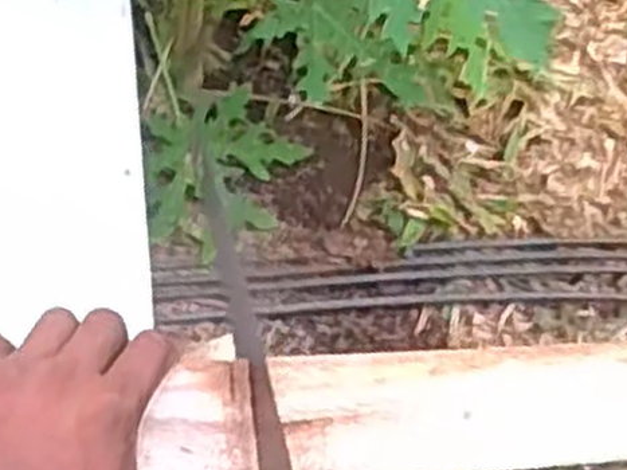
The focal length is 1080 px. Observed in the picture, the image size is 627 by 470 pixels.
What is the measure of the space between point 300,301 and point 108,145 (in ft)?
0.849

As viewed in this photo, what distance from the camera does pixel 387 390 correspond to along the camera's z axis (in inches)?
20.94

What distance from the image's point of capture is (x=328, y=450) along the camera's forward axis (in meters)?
0.514

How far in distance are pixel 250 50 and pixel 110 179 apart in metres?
0.313

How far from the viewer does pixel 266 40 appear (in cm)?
87.3

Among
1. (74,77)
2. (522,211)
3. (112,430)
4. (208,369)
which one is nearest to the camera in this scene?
(112,430)

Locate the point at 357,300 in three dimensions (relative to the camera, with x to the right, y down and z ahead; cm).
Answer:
(3.3, 5.0, 82.3)

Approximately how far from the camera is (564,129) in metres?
0.916

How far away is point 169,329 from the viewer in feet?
2.587

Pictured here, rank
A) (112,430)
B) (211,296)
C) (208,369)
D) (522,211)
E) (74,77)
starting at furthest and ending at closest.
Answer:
(522,211)
(211,296)
(74,77)
(208,369)
(112,430)

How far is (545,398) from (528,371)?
16 mm

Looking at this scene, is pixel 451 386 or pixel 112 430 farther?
pixel 451 386

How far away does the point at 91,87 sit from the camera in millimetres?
609

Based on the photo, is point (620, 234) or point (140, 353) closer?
point (140, 353)

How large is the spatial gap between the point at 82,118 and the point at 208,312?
0.238 meters

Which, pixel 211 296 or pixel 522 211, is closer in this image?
pixel 211 296

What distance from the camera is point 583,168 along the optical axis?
910mm

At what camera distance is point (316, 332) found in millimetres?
811

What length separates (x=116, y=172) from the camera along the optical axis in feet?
1.940

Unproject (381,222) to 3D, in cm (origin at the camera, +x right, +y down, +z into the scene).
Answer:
(5.1, -0.9, 83.2)

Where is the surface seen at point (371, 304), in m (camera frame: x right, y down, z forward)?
(0.043, 0.053, 0.825)

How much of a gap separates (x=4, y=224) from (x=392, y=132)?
0.364m

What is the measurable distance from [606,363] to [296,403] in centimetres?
16.5
